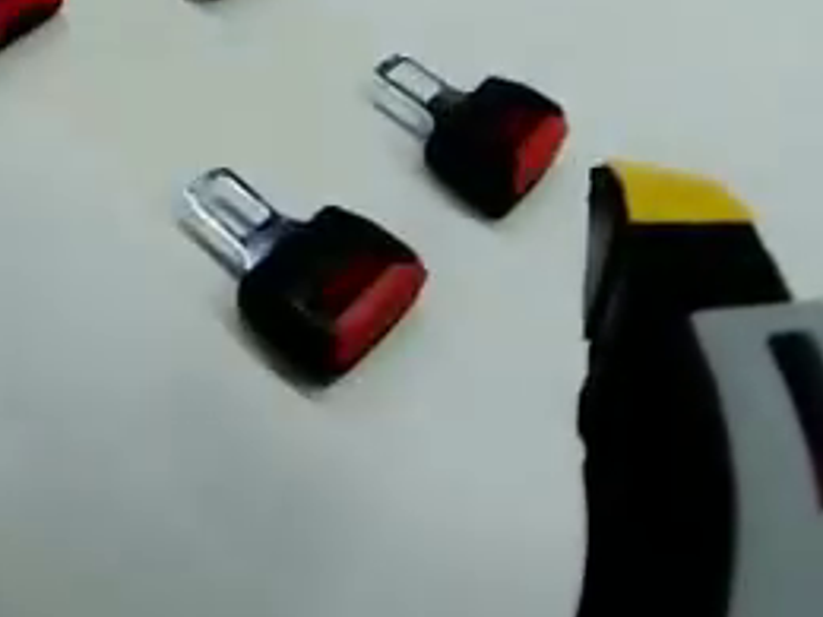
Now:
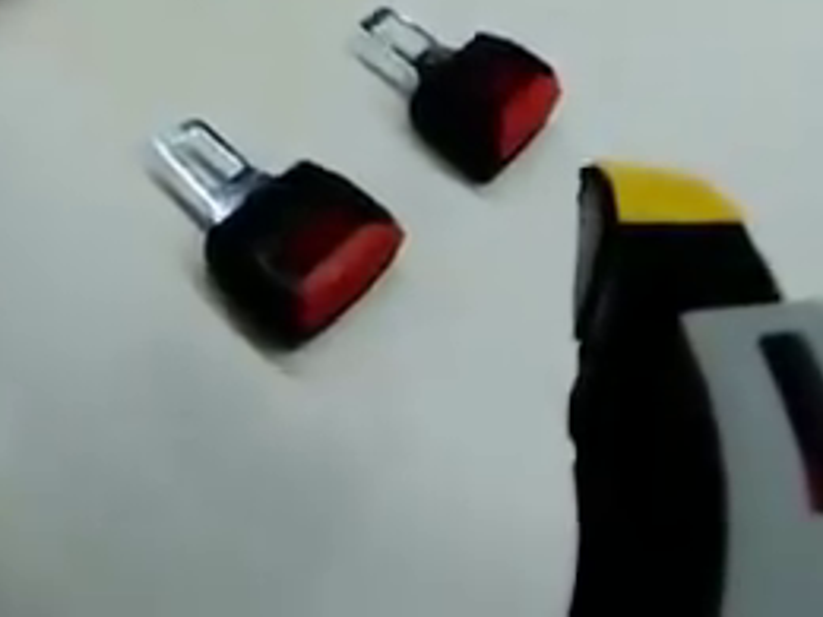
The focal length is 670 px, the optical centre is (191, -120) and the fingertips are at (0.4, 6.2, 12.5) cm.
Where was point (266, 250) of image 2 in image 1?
[300, 294]
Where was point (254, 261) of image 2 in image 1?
[289, 304]
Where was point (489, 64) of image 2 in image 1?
[501, 107]
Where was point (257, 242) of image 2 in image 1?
[291, 286]
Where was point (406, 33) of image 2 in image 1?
[419, 78]
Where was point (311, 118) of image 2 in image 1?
[330, 163]
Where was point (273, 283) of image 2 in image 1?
[309, 324]
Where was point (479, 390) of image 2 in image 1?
[501, 415]
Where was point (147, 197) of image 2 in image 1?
[178, 246]
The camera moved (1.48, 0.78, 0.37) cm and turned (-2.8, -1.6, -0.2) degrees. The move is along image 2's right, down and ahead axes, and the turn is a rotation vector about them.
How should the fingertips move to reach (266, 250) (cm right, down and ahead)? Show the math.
In image 1: (300, 294)
Lens distortion: too large to triangulate
Estimated depth ≈ 16.8 cm
Right of the camera ≈ 2.1 cm
Down from the camera ≈ 10.5 cm
Offset = (right, down, depth) − fingertips = (2.1, 10.5, 16.8) − (0.4, 6.2, 12.5) = (1.7, 4.3, 4.3) cm
Between the fingers? no
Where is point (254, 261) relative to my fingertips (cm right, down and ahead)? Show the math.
In image 1: (289, 304)
Lens distortion: too large to triangulate
Estimated depth ≈ 16.8 cm
Right of the camera ≈ 1.8 cm
Down from the camera ≈ 10.8 cm
Offset = (right, down, depth) − fingertips = (1.8, 10.8, 16.8) − (0.4, 6.2, 12.5) = (1.4, 4.6, 4.3) cm
Between the fingers? no
